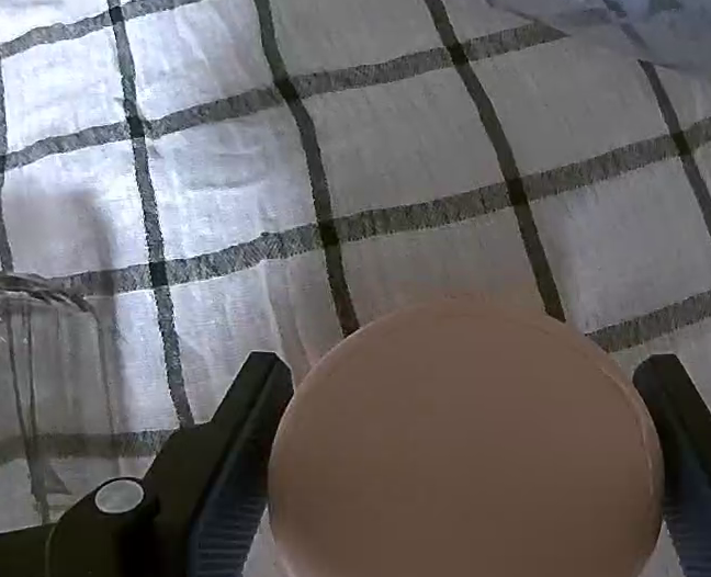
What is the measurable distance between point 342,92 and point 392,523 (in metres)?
0.162

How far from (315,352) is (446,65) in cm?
10.4

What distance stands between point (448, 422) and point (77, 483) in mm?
162

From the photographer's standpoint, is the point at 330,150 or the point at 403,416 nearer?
the point at 403,416

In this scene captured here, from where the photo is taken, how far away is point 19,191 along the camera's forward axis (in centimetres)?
22.4

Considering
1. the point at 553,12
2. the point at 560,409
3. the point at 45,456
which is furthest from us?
the point at 45,456

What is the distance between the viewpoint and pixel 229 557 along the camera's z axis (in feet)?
0.299

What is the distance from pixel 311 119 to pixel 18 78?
125mm

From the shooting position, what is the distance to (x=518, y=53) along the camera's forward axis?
21.5cm

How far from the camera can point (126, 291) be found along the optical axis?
0.214m

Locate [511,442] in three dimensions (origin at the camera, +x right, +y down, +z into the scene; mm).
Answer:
(21, 22, 89)

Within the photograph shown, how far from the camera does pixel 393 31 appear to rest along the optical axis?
221 mm

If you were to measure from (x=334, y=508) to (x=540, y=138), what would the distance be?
0.507 ft

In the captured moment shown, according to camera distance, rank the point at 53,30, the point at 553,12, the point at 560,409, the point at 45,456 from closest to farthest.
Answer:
1. the point at 560,409
2. the point at 553,12
3. the point at 45,456
4. the point at 53,30

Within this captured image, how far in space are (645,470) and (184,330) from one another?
15.6 cm

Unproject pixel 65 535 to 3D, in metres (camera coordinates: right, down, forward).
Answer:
(-0.037, 0.032, 0.076)

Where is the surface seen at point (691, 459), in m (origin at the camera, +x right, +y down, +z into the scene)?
(0.045, 0.025, 0.084)

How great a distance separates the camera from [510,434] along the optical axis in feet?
0.294

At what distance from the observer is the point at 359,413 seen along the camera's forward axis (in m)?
0.094

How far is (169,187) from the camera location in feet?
0.718

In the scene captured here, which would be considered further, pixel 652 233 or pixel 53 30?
pixel 53 30

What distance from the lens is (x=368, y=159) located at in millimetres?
213

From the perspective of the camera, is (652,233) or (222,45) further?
(222,45)
